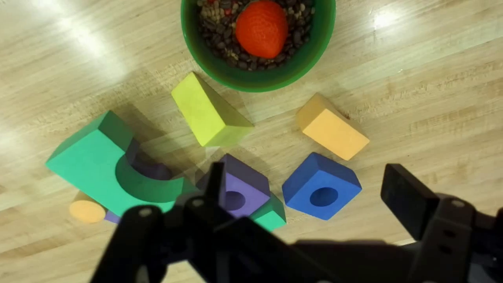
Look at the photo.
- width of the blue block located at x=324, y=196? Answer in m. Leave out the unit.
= 0.081
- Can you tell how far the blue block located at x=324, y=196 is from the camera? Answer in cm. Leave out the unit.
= 39.4
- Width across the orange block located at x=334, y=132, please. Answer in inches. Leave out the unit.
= 1.6
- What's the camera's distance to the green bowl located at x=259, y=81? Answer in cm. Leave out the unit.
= 26.7
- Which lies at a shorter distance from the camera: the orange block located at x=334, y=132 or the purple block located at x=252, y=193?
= orange block
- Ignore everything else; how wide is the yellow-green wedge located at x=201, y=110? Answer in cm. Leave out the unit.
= 5.2
